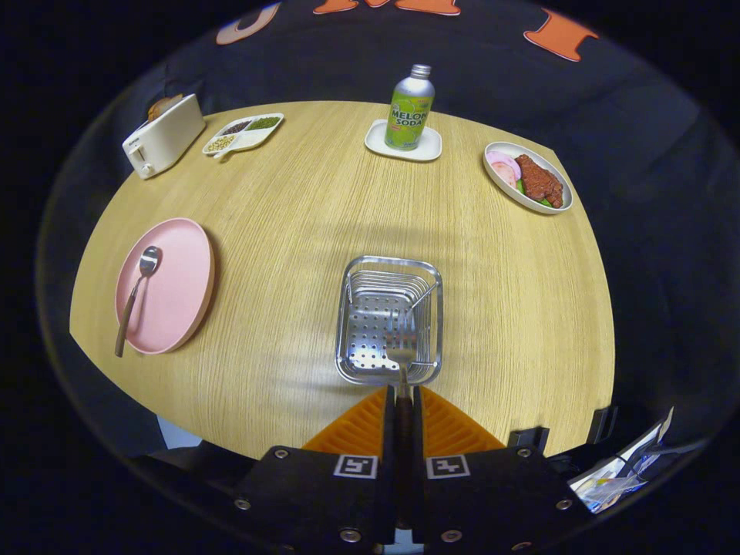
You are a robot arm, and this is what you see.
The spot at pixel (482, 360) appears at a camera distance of 253 mm.
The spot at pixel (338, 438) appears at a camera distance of 84 mm.
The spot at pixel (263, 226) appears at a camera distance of 323 mm.
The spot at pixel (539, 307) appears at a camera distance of 283 mm.
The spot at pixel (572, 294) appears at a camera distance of 294 mm.
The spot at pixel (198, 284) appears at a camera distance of 273 mm.
